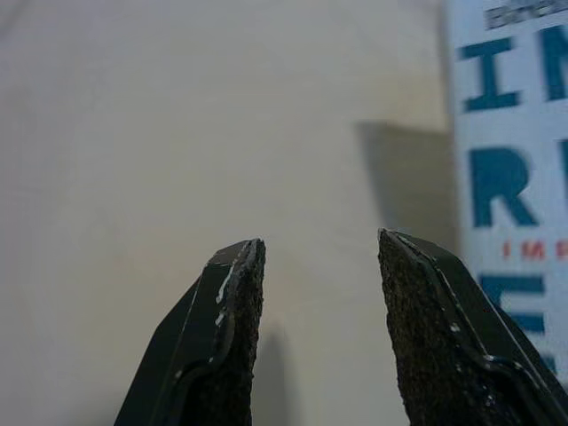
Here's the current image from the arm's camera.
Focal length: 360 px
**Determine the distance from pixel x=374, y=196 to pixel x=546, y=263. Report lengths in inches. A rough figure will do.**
4 inches.

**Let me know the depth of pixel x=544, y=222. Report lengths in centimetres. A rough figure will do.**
15 centimetres.

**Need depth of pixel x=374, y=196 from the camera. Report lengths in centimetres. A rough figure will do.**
24 centimetres.

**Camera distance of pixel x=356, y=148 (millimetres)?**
264 millimetres.

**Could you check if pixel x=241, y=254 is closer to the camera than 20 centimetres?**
Yep.

